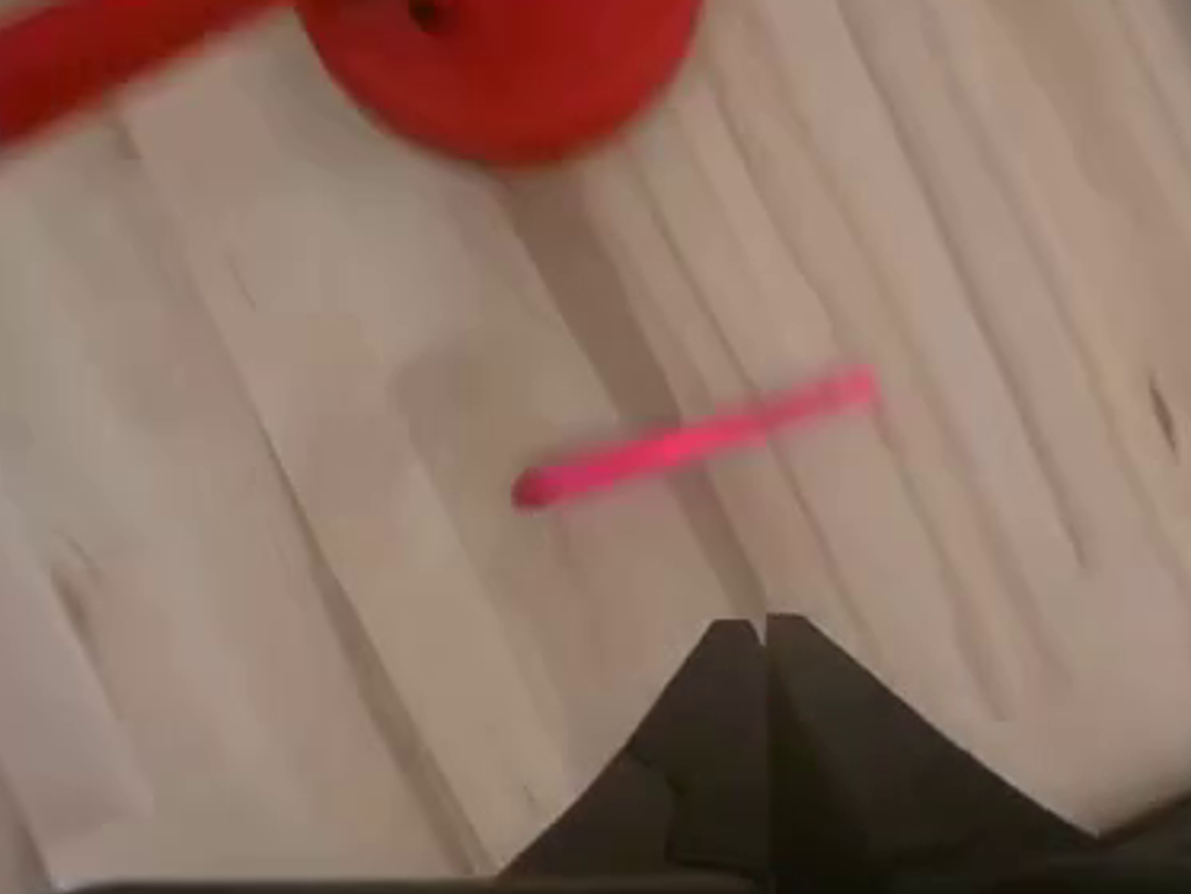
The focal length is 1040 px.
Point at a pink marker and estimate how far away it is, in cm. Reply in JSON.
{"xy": [675, 448], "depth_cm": 37.9}
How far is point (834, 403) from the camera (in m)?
0.382
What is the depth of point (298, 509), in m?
0.374
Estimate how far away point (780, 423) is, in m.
0.381
